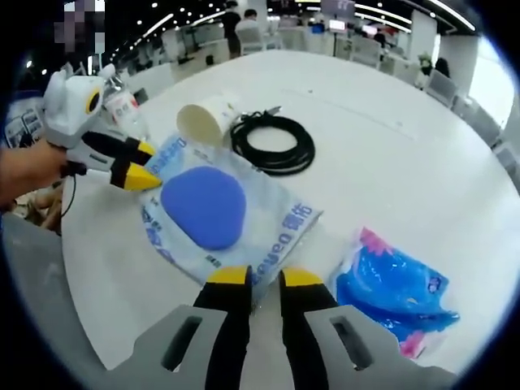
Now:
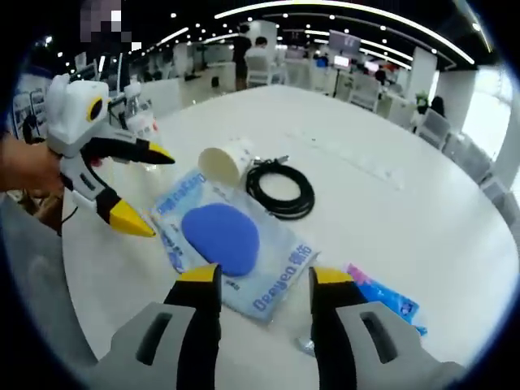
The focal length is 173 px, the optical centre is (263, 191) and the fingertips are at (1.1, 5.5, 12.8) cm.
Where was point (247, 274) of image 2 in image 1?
[231, 246]
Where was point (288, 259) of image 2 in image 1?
[281, 224]
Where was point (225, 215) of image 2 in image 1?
[207, 180]
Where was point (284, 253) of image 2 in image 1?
[277, 217]
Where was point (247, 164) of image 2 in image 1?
[232, 120]
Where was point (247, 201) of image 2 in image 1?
[231, 160]
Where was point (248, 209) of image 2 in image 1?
[233, 168]
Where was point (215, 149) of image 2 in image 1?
[193, 106]
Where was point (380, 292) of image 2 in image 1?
[404, 264]
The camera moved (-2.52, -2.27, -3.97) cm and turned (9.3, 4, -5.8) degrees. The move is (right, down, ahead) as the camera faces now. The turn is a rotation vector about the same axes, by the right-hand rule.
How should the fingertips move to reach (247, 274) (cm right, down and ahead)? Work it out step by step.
In image 1: (231, 246)
Lens distortion: small
Without the rotation = (231, 246) rotated by (-9.3, -4, 5.8) degrees = (208, 276)
Disparity in x = 208 - 247 = -39 px
Pixels from centre = 208 - 263 = -55 px
Depth = (focal length × move right - pixels from centre × move ahead) / disparity = (173 × (-2.52) - (-55) × (-3.97)) / (-39) = (-435.96 - 218.35) / (-39) = -654.31 / (-39) = 16.8 cm
Right of the camera ≈ -1.7 cm
Down from the camera ≈ 8.8 cm
From the fingertips = (right, down, depth) - fingertips = (-1.7, 8.8, 16.8) - (1.1, 5.5, 12.8) = (-2.8, 3.3, 4.0) cm
Between the fingers? no
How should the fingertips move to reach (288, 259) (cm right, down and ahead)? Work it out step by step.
In image 1: (281, 224)
Lens distortion: small
Without the rotation = (281, 224) rotated by (-9.3, -4, 5.8) degrees = (264, 255)
Disparity in x = 264 - 288 = -24 px
Pixels from centre = 264 - 263 = 1 px
Depth = (focal length × move right - pixels from centre × move ahead) / disparity = (173 × (-2.52) - 1 × (-3.97)) / (-24) = (-435.96 - (-3.97)) / (-24) = -431.99 / (-24) = 18.0 cm
Right of the camera ≈ 2.7 cm
Down from the camera ≈ 7.6 cm
From the fingertips = (right, down, depth) - fingertips = (2.7, 7.6, 18.0) - (1.1, 5.5, 12.8) = (1.6, 2.1, 5.2) cm
Between the fingers? no
